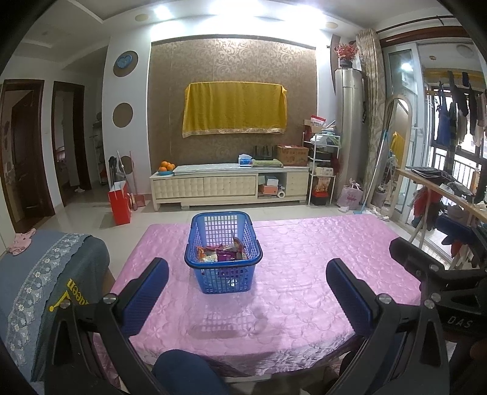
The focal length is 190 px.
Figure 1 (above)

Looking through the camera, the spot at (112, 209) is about 4.9ft away.
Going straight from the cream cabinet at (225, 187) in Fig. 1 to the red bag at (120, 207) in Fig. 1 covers 3.7ft.
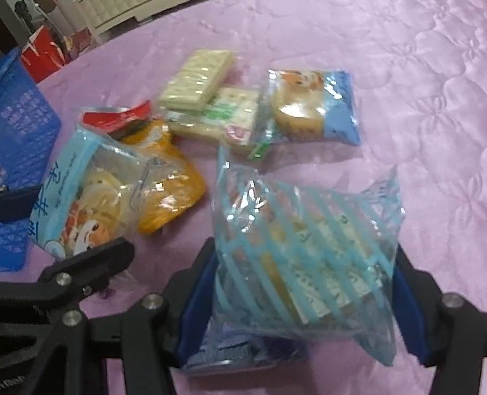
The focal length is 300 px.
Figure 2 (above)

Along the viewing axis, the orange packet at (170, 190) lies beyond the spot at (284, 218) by 0.4ft.
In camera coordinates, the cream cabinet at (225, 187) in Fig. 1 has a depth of 6.3ft.
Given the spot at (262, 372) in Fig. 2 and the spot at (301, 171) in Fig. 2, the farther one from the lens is the spot at (301, 171) in Fig. 2.
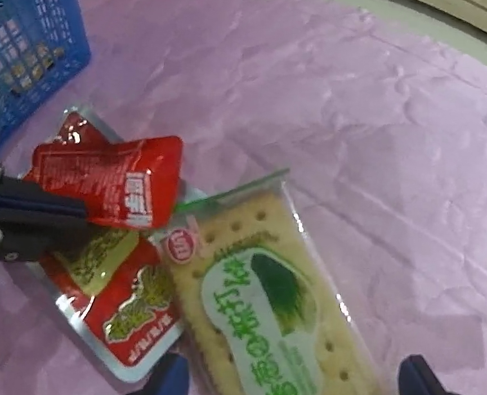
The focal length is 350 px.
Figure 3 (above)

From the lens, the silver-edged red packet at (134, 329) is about 0.4ft away.
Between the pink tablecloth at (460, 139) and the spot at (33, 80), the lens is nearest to the pink tablecloth at (460, 139).
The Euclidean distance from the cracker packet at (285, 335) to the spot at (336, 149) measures 0.3ft.
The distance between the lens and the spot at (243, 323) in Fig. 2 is 0.3ft.
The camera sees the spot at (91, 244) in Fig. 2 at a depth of 0.4ft.
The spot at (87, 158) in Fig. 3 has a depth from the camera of 0.5ft.
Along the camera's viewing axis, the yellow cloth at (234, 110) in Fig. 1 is 6.2ft out.
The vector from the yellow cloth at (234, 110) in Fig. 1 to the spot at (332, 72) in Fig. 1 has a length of 4.7ft.
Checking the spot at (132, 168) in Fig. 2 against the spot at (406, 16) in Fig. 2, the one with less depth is the spot at (132, 168) in Fig. 2.
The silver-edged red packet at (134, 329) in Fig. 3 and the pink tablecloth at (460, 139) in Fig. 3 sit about 0.7ft from each other.
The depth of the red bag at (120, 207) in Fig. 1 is 5.0ft.
